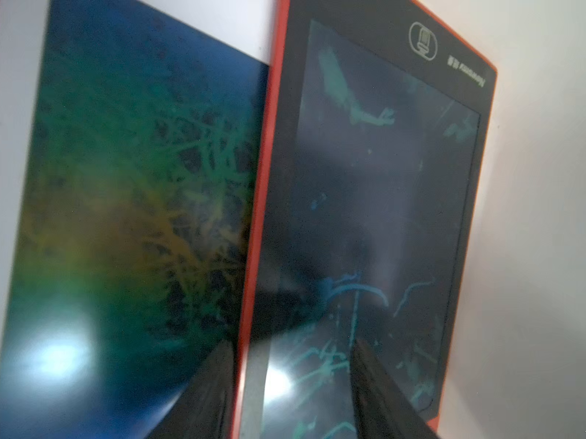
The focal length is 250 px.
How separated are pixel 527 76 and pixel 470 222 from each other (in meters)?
0.083

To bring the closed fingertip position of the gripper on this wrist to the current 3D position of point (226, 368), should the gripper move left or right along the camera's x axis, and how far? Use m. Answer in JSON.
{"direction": "left", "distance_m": 0.019}

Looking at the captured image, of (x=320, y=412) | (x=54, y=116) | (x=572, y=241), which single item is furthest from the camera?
(x=572, y=241)

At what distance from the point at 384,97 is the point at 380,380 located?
10.2 centimetres

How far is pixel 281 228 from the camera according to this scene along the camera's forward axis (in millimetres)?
91

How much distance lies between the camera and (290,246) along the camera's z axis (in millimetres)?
94

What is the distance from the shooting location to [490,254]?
16.0cm

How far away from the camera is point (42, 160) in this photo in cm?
6.4

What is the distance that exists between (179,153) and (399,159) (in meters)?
0.096

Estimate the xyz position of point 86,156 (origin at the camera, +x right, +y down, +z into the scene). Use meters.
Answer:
(-0.059, -0.017, 0.069)

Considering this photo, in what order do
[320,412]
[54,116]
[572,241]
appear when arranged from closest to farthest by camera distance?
[54,116], [320,412], [572,241]

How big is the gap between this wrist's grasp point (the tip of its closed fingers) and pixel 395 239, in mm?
72

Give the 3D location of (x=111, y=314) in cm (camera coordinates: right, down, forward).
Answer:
(-5.6, 2.8, 7.5)

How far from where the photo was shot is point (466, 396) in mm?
160

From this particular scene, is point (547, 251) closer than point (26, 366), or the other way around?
point (26, 366)

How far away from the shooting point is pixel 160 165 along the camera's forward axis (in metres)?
0.077

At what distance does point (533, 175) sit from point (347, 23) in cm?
13.9

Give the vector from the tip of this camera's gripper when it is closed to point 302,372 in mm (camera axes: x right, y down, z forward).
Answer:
(7, 10, 7)

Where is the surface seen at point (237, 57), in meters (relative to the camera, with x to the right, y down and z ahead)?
(-0.019, -0.053, 0.085)

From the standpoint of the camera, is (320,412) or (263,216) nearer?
(263,216)

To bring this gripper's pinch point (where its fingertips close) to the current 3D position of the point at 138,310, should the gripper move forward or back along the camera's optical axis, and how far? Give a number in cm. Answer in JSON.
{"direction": "back", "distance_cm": 1.7}

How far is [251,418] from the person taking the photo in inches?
3.64

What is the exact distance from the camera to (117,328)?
0.076m

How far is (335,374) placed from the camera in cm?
11.3

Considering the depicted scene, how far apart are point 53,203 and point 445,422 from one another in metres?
0.229

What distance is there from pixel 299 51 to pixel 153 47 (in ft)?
0.157
